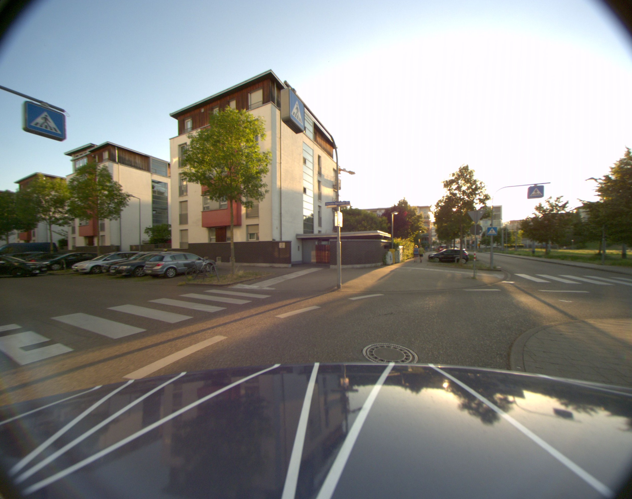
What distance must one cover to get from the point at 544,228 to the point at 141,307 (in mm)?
45750

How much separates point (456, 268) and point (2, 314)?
74.1ft

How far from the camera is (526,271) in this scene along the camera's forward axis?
16932mm

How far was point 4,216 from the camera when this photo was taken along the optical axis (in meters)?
28.0

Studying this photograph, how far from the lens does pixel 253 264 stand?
17681 millimetres

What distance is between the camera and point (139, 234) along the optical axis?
3052cm

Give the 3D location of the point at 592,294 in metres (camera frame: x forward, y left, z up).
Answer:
(8.63, -10.69, -1.66)

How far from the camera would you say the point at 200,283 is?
34.6ft

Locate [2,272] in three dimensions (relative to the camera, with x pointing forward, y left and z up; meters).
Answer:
(14.09, 20.02, -1.26)

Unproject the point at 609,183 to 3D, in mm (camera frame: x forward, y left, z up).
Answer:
(17358, -22839, 5359)

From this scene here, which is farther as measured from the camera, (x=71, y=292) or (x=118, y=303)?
(x=71, y=292)

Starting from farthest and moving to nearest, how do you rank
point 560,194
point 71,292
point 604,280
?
point 560,194 → point 604,280 → point 71,292

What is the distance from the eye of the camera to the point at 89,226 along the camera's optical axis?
2914cm

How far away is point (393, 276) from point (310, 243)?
376 inches

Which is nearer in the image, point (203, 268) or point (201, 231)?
point (203, 268)

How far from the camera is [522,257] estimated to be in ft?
105

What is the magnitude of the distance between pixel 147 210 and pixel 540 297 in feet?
133

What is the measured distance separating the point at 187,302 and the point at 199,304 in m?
0.61

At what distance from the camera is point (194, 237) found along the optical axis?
22.7 meters

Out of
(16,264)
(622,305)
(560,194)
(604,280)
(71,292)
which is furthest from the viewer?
(560,194)

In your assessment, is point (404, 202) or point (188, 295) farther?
point (404, 202)

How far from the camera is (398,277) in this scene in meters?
12.5

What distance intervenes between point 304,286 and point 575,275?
1773 cm
